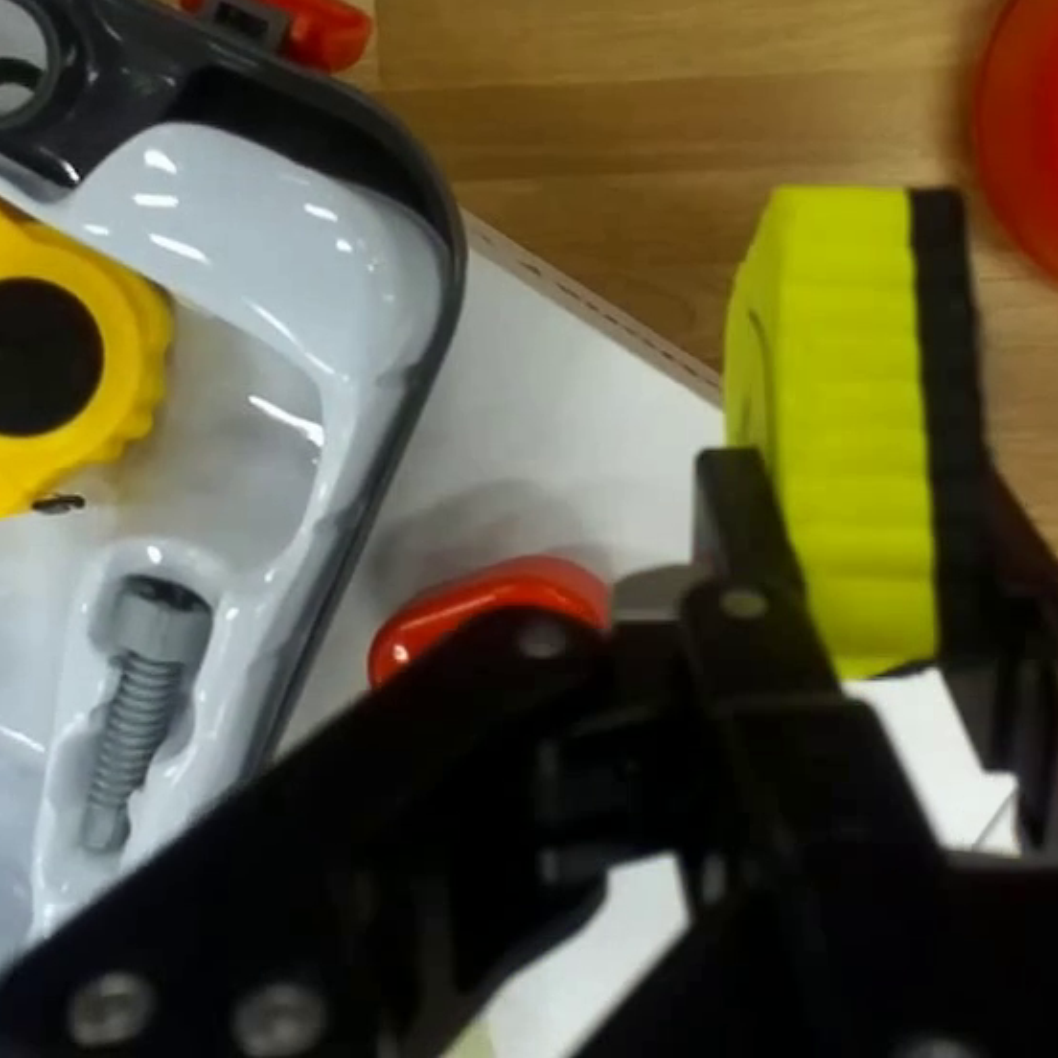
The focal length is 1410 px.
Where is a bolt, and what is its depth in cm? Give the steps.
Location: (158, 614)
Edge pixels: (127, 839), (166, 581)
Size in the image = √((166 - 127)² + (839 - 581)²) = 261 px
Actual size ≈ 5.1 cm
Depth = focal length × actual size / size in the image = 1410 × 5.1 / 261 = 27.6 cm
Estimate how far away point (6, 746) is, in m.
0.29
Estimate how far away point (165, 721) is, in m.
0.27
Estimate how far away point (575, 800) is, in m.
0.12
